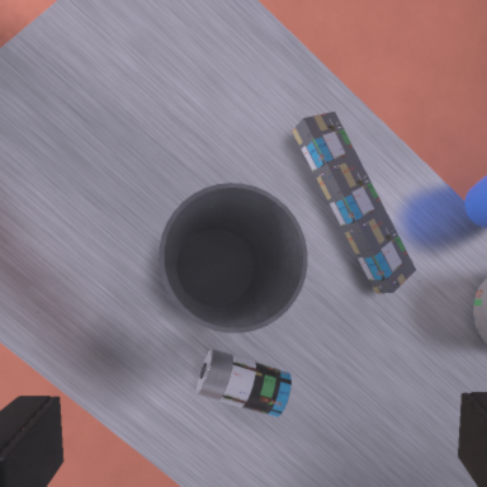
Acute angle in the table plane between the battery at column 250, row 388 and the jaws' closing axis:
18°
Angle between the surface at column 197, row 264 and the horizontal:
0°
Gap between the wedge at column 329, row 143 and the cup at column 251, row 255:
7cm
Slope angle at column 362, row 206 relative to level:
35°
